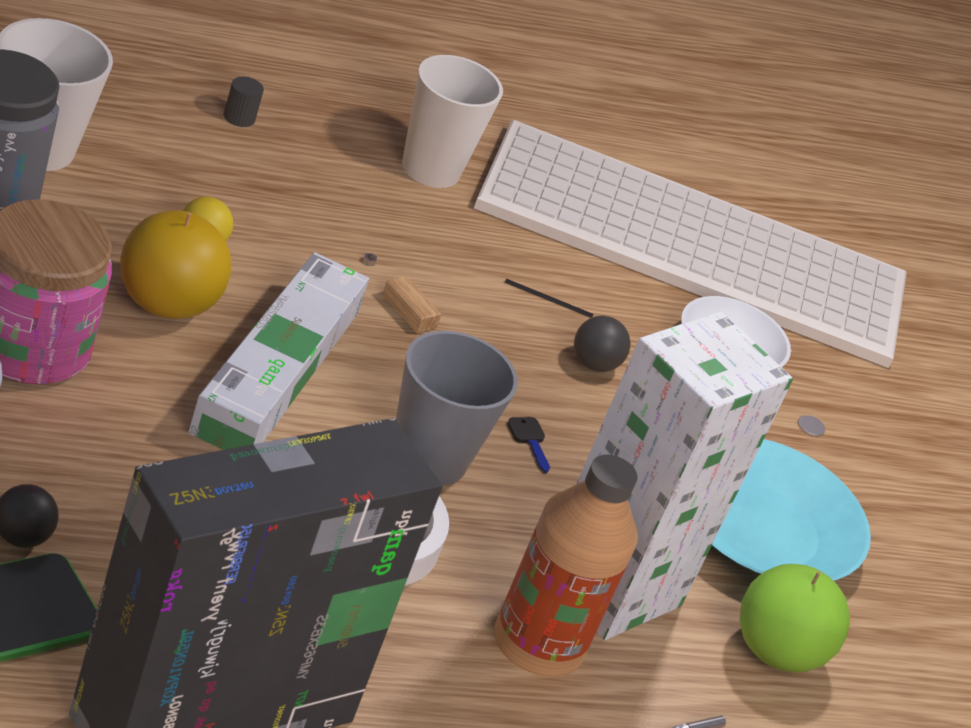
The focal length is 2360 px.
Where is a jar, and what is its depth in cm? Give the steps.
Pixel: (50, 289)
Opposite edges: (55, 201), (55, 382)
Apparent size = 382 - 201 = 181 px
True size ≈ 12.2 cm
Depth = focal length × true size / apparent size = 2360 × 12.2 / 181 = 159.1 cm
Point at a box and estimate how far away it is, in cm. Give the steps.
Pixel: (278, 355)
Opposite edges: (249, 333), (309, 378)
Apparent size = √((309 - 249)² + (378 - 333)²) = 75 px
True size ≈ 5.3 cm
Depth = focal length × true size / apparent size = 2360 × 5.3 / 75 = 166.8 cm
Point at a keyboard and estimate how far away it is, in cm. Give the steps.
Pixel: (694, 241)
Opposite edges: (493, 164), (898, 320)
Apparent size = √((898 - 493)² + (320 - 164)²) = 434 px
True size ≈ 35.6 cm
Depth = focal length × true size / apparent size = 2360 × 35.6 / 434 = 193.6 cm
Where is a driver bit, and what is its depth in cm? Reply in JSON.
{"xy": [549, 298], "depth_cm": 184.1}
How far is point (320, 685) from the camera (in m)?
1.405
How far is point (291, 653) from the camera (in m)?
1.365
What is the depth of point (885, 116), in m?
2.215
